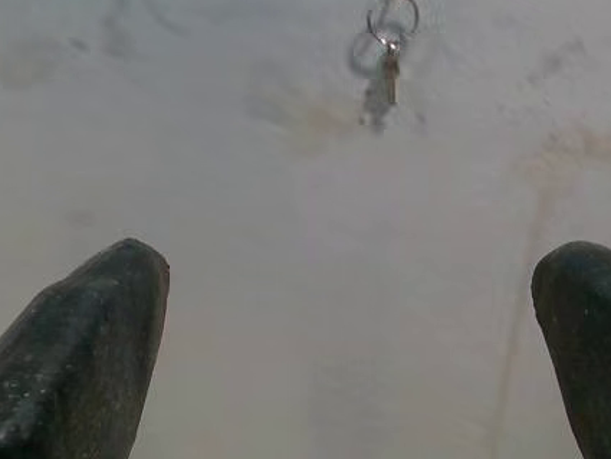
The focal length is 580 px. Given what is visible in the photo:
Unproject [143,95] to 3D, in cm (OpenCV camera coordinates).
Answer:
(-15.7, -12.9, 55.8)

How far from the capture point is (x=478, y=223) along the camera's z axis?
20.96 inches

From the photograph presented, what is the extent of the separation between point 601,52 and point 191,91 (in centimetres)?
35.3

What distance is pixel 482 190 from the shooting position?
1.703 ft

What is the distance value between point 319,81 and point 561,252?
43.8 centimetres

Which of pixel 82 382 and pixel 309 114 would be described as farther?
pixel 309 114

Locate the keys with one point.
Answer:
[391,48]

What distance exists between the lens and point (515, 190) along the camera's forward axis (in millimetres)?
513

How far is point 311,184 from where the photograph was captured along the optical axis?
552mm

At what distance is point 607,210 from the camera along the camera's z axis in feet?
1.655

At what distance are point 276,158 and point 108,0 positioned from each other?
0.210m

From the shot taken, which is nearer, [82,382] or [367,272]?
[82,382]

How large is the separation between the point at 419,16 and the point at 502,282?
255 mm

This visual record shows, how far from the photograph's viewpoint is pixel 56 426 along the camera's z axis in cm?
6.1

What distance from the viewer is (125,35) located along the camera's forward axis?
1.768 feet

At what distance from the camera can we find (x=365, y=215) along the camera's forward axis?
55.2 centimetres

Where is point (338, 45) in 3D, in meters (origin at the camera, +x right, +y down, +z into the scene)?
(0.028, -0.158, 0.496)

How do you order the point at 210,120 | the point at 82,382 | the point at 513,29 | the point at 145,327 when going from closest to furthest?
the point at 82,382, the point at 145,327, the point at 513,29, the point at 210,120
